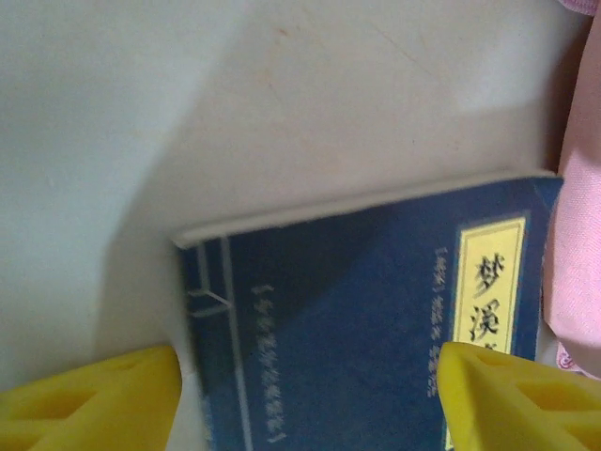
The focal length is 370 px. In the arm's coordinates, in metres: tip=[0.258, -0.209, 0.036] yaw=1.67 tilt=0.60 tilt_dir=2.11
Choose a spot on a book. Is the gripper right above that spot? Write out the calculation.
Book: at (367, 319)
Where the gripper would land: (295, 348)
Gap right in the picture ≈ 0.023 m
Gap up in the picture ≈ 0.003 m
Picture right, in the arm's axes = (cos(yaw), sin(yaw)) = (cos(1.67), sin(1.67)) = (-0.099, 0.995)
Picture up, in the arm's axes = (-sin(yaw), cos(yaw)) = (-0.995, -0.099)
Move = gap right × picture right + gap up × picture up = 0.023 × (-0.099, 0.995) + 0.003 × (-0.995, -0.099) = (-0.005, 0.023) m
Goal = tip + move = (0.258, -0.209) + (-0.005, 0.023) = (0.253, -0.186) m
Distance to move = √((-0.005)² + 0.023²) = 0.024 m
Lined up (within 0.02 m)? 0.024 ≥ 0.02, so no
